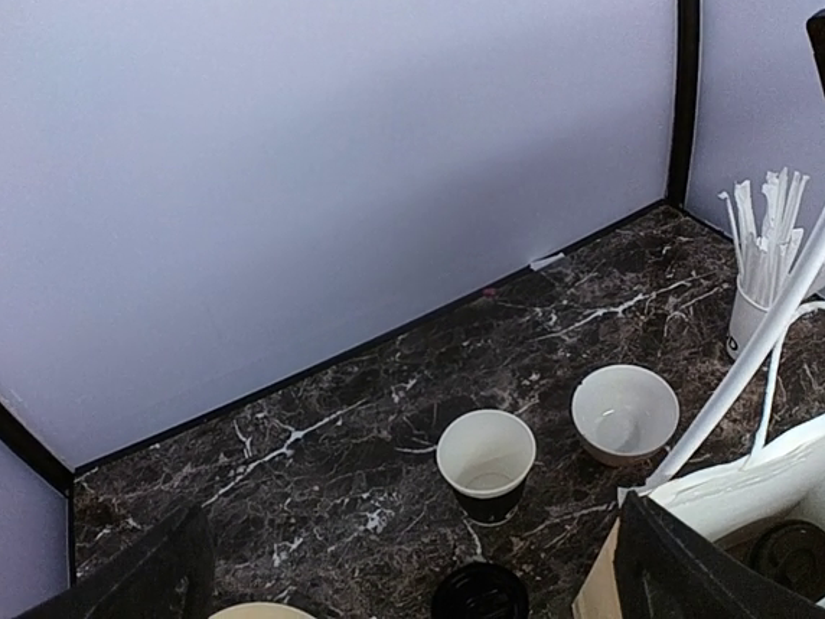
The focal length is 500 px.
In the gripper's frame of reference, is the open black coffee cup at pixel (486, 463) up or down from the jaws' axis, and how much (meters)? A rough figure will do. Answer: You'd move 0.26 meters down.
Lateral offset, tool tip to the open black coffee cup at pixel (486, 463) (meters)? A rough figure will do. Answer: That's 0.08 meters to the right.
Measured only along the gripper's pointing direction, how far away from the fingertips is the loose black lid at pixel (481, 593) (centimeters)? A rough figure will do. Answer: 18 centimeters more.
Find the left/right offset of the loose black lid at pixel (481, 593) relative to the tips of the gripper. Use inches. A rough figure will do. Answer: My estimate is 3 inches to the right.
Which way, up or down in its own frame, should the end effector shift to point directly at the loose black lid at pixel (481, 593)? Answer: Move down.
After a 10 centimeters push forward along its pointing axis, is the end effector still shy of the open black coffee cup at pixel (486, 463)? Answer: Yes.
